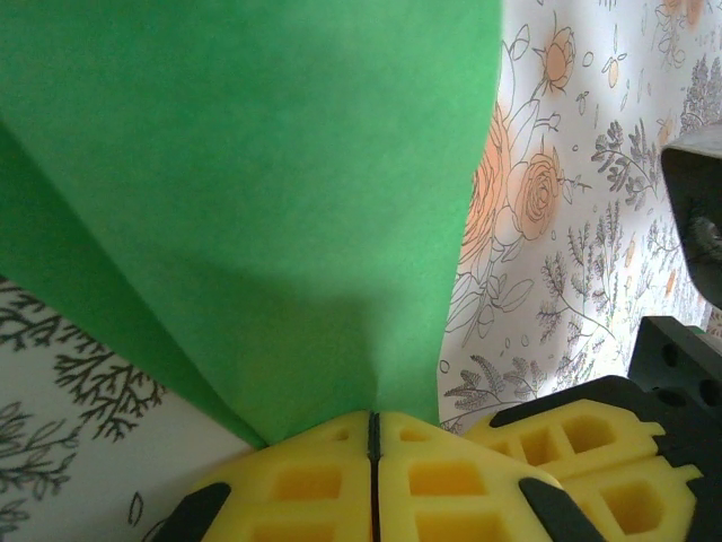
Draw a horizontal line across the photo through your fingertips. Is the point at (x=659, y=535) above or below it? Below
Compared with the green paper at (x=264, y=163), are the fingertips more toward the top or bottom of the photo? Bottom
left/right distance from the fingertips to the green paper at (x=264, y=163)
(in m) Left 0.016m
